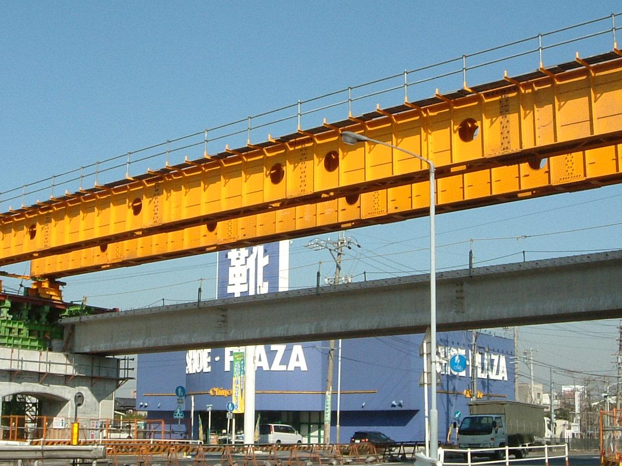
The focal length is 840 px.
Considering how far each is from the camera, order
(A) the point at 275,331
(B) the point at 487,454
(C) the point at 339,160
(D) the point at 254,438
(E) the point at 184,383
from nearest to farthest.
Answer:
(C) the point at 339,160 < (A) the point at 275,331 < (B) the point at 487,454 < (D) the point at 254,438 < (E) the point at 184,383

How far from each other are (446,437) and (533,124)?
55.6 meters

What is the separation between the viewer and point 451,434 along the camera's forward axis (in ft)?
233

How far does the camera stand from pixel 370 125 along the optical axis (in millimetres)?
25707

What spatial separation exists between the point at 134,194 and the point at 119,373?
1752 centimetres

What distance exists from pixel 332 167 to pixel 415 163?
3.21m

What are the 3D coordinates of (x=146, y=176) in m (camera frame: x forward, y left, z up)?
(31.63, 6.23, 2.15)

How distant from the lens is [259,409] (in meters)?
69.0

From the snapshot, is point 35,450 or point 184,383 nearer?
point 35,450

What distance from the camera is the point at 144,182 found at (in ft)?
105

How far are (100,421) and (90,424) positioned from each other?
1.85 ft

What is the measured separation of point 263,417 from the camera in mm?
75417

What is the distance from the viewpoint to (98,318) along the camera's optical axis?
43648mm

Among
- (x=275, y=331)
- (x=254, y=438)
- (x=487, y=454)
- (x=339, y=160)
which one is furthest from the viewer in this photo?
(x=254, y=438)

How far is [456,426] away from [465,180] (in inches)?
1641

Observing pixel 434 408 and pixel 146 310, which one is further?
pixel 146 310

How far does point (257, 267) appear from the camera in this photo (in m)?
66.2

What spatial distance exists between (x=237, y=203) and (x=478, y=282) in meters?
9.44

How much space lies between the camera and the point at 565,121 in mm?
21622

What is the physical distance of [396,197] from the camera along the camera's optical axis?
2577cm

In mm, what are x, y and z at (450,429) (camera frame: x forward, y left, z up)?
(56925, -9404, -13210)

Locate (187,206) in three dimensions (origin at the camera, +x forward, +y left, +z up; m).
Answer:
(30.25, 4.46, 0.96)
